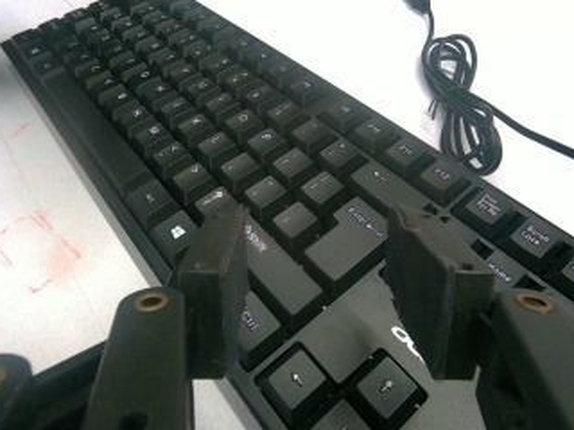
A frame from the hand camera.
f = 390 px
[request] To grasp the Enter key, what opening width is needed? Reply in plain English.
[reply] I'd estimate 0.8 in.
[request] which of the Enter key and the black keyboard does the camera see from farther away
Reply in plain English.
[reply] The black keyboard is deeper.
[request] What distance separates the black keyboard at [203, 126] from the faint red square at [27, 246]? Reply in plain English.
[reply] Best guess: 3.9 in.
